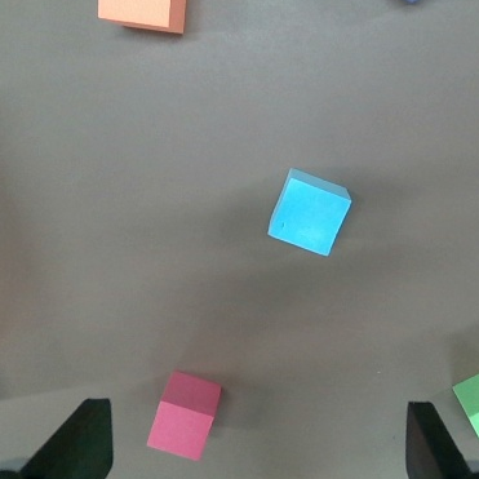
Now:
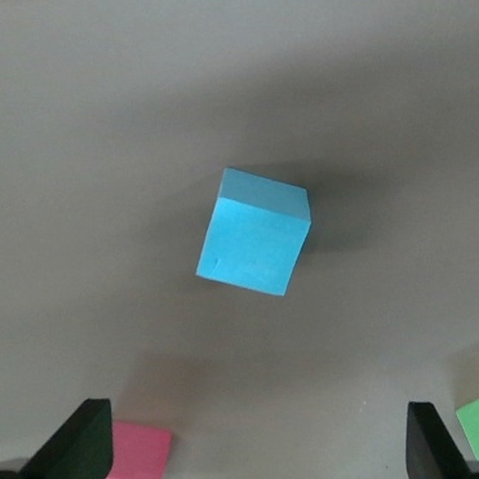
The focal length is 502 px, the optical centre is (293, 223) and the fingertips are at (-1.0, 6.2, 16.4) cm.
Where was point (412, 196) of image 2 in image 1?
[423, 198]
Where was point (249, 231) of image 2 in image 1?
[308, 204]
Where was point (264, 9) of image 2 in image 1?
[328, 62]
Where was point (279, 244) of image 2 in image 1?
[328, 216]
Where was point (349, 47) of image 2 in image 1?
[383, 90]
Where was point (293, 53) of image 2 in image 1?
[345, 92]
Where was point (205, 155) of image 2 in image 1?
[277, 159]
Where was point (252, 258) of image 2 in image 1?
[308, 225]
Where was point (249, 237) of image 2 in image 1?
[308, 209]
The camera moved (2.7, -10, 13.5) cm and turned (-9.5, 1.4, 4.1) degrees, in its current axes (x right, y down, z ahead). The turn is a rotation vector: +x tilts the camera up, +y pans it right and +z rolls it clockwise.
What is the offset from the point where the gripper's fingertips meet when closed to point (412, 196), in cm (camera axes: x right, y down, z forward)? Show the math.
Match in image 1: (423, 198)
Lens distortion: small
Without the rotation = (423, 198) rotated by (9.5, -1.4, -4.1) degrees = (408, 104)
Disparity in y = 104 − 196 = -92 px
Pixels from centre = 104 − 223 = -119 px
Depth = (focal length × move down − pixels from centre × move ahead) ÷ disparity = (502 × (-10) − (-119) × 13.5) ÷ (-92) = (-5020 − (-1606.5)) ÷ (-92) = -3413.5 ÷ (-92) = 37.1 cm
Right of the camera = (x − centre x) × depth ÷ focal length = (412 − 293) × 37.1 ÷ 502 = 8.8 cm
Down from the camera = (y − centre y) × depth ÷ focal length = (196 − 223) × 37.1 ÷ 502 = -2.0 cm
From the fingertips = (right, down, depth) − fingertips = (8.8, -2.0, 37.1) − (-1.0, 6.2, 16.4) = (9.8, -8.2, 20.7) cm
Between the fingers? no
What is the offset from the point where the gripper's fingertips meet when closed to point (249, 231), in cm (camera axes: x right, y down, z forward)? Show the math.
Match in image 1: (308, 204)
Lens distortion: small
Without the rotation = (308, 204) rotated by (9.5, -1.4, -4.1) degrees = (291, 119)
Disparity in y = 119 − 231 = -112 px
Pixels from centre = 119 − 223 = -104 px
Depth = (focal length × move down − pixels from centre × move ahead) ÷ disparity = (502 × (-10) − (-104) × 13.5) ÷ (-112) = (-5020 − (-1404)) ÷ (-112) = -3616 ÷ (-112) = 32.3 cm
Right of the camera = (x − centre x) × depth ÷ focal length = (249 − 293) × 32.3 ÷ 502 = -2.8 cm
Down from the camera = (y − centre y) × depth ÷ focal length = (231 − 223) × 32.3 ÷ 502 = 0.5 cm
From the fingertips = (right, down, depth) − fingertips = (-2.8, 0.5, 32.3) − (-1.0, 6.2, 16.4) = (-1.8, -5.7, 15.9) cm
Between the fingers? no
